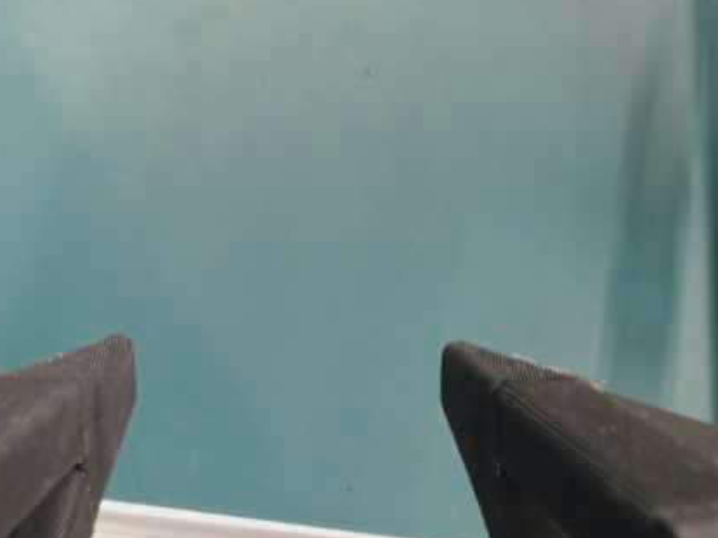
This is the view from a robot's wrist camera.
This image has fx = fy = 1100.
<question>Estimate depth: the surface at (543, 363). Answer in centimetres.</question>
<answer>29.0</answer>
<question>Find the depth of the surface at (510, 271). Answer in centimetres.</question>
<answer>30.1</answer>
<question>Distance from the surface at (533, 63) to the surface at (510, 271) in centimetres?</question>
<answer>7.0</answer>
<question>Checking: how far is the surface at (533, 63) from my camera right now in centimetres?</question>
<answer>33.3</answer>
